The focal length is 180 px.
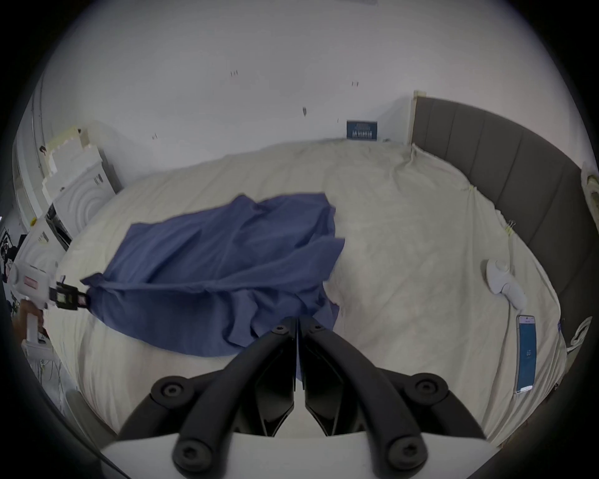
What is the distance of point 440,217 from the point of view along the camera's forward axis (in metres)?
0.322

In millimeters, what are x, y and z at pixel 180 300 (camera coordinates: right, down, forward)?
(-195, 98, 237)

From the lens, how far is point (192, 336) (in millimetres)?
205

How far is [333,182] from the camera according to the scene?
0.463 meters

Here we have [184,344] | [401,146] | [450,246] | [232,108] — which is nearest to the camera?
[184,344]

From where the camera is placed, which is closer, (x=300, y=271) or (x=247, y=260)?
(x=300, y=271)

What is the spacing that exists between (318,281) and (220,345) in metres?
0.160

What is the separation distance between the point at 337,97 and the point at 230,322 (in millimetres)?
1023

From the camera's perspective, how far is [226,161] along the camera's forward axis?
2.463 ft

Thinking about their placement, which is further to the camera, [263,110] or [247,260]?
[263,110]

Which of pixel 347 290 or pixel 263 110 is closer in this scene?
pixel 347 290

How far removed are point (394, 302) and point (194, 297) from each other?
30.2 cm

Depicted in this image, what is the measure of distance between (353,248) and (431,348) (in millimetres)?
204

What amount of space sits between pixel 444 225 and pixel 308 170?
414 millimetres

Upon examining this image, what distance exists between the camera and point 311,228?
0.986 ft

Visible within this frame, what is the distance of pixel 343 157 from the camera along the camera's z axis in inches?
23.95

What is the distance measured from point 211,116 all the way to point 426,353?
48.11 inches

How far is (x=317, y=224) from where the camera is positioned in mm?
306

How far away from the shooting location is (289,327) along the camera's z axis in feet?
0.297

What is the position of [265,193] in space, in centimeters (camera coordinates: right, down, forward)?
(-9.1, -12.5, 45.8)

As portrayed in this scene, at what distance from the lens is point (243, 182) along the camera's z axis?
527 millimetres

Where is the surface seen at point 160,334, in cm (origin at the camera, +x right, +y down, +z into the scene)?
(-22.5, 15.3, 20.2)

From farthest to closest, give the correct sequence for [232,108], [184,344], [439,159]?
[232,108] → [439,159] → [184,344]
